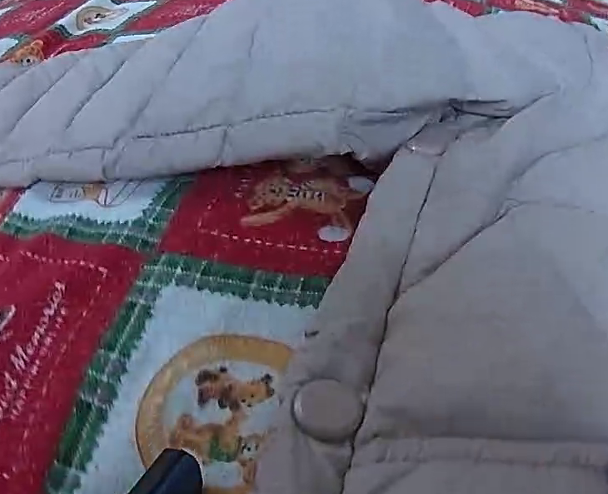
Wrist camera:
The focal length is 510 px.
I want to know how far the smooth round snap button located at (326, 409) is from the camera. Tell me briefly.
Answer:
11 cm, roughly.
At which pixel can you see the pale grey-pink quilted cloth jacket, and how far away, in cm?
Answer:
(573, 316), 12 cm
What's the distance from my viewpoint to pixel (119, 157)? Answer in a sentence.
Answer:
It's 19 cm away.
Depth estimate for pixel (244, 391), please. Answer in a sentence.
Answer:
That's 13 cm.
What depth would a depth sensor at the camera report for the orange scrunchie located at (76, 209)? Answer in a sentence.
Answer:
This photo doesn't show any orange scrunchie.
